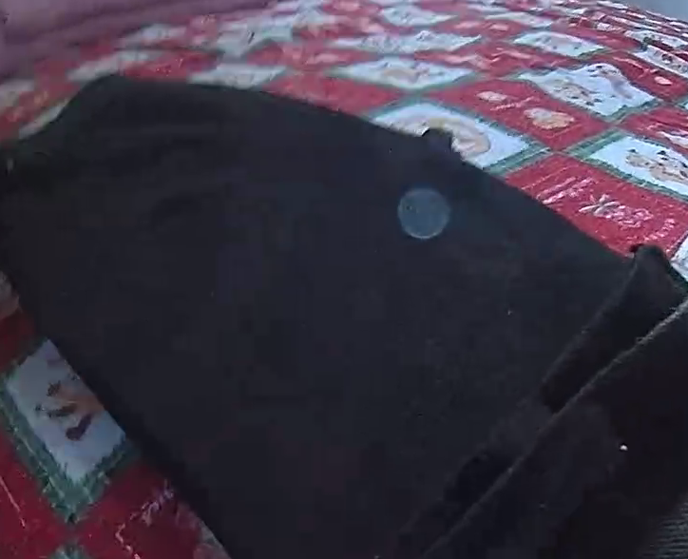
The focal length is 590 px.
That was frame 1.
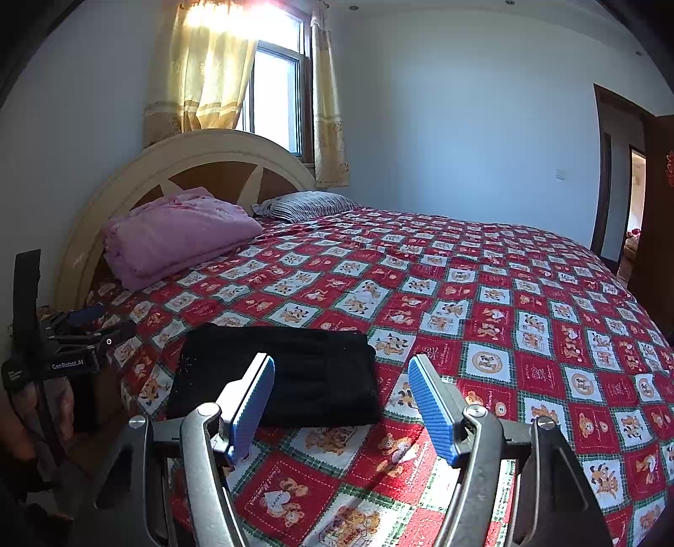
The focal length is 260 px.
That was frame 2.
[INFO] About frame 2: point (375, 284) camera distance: 62 cm
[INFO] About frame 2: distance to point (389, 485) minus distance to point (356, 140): -207 cm
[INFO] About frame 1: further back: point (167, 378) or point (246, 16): Point (246, 16)
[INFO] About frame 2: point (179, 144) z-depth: 90 cm
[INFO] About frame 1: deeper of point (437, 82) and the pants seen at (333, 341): Point (437, 82)
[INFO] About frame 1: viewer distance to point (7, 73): 62 cm
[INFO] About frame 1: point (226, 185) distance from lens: 24 cm
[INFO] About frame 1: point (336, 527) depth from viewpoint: 12 cm
